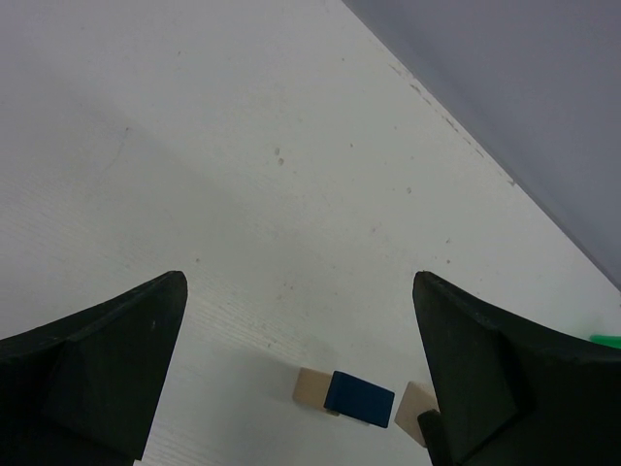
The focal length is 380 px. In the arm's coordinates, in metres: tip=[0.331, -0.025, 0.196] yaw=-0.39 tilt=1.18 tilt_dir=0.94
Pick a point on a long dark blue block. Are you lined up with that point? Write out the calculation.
Long dark blue block: pixel (352, 397)
Going straight down, the gripper lands at: (179, 321)
Gap right in the image ≈ 0.132 m
Gap up in the image ≈ -0.061 m
Image right, in the arm's axes = (cos(yaw), sin(yaw)) = (cos(-0.39), sin(-0.39)) = (0.925, -0.380)
Image up, in the arm's axes = (-sin(yaw), cos(yaw)) = (0.380, 0.925)
Move = gap right × image right + gap up × image up = 0.132 × (0.925, -0.380) + (-0.061) × (0.380, 0.925) = (0.099, -0.107) m
Goal = tip + move = (0.331, -0.025) + (0.099, -0.107) = (0.430, -0.132) m
Length of the move = √(0.099² + (-0.107)²) = 0.146 m
Lined up (within 0.02 m)? 0.146 ≥ 0.02, so no
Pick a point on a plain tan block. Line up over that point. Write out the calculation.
Plain tan block: pixel (419, 400)
Going straight down, the gripper lands at: (179, 321)
Gap right in the image ≈ 0.138 m
Gap up in the image ≈ -0.056 m
Image right, in the arm's axes = (cos(yaw), sin(yaw)) = (cos(-0.39), sin(-0.39)) = (0.925, -0.380)
Image up, in the arm's axes = (-sin(yaw), cos(yaw)) = (0.380, 0.925)
Move = gap right × image right + gap up × image up = 0.138 × (0.925, -0.380) + (-0.056) × (0.380, 0.925) = (0.106, -0.104) m
Goal = tip + move = (0.331, -0.025) + (0.106, -0.104) = (0.437, -0.129) m
Length of the move = √(0.106² + (-0.104)²) = 0.148 m
Already lined up (within 0.02 m)? 0.148 ≥ 0.02, so no
